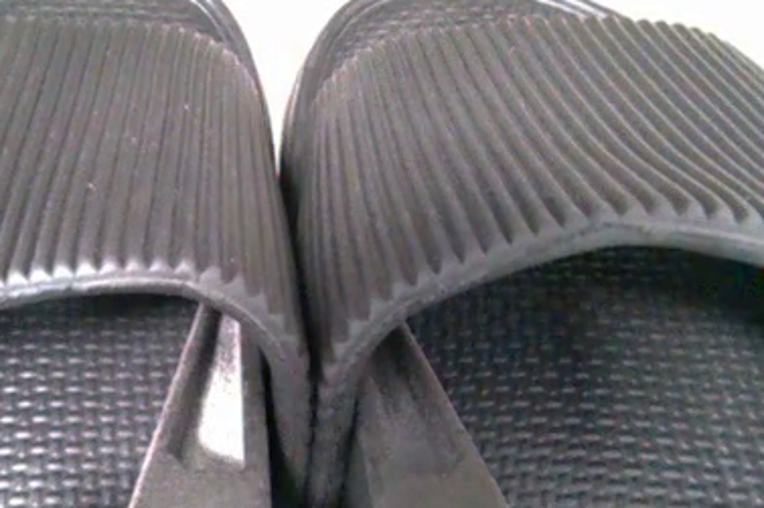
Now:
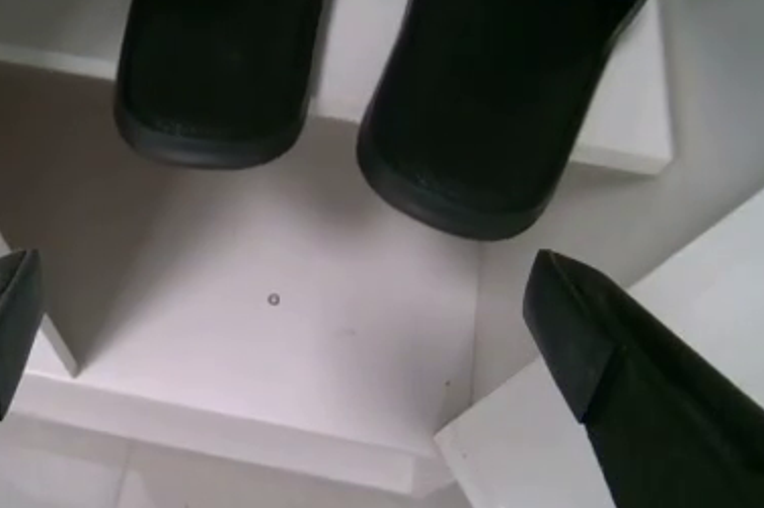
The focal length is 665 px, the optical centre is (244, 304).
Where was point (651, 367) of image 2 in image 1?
on the gripper
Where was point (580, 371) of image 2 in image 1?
on the gripper
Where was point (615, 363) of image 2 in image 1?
on the gripper
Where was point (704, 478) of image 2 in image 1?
on the gripper
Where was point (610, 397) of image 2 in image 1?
on the gripper
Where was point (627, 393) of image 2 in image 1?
on the gripper
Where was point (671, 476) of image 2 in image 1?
on the gripper
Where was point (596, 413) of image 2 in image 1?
on the gripper
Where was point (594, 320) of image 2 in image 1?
on the gripper
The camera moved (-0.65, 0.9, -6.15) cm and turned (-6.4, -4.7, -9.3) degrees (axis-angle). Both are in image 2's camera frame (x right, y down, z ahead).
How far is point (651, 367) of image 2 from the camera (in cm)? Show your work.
Match in image 1: it moves with the camera, so can't triangulate
Depth by eye ≈ 9.2 cm
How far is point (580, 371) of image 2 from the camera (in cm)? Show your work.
Match in image 1: it moves with the camera, so can't triangulate
Depth by eye ≈ 10.8 cm
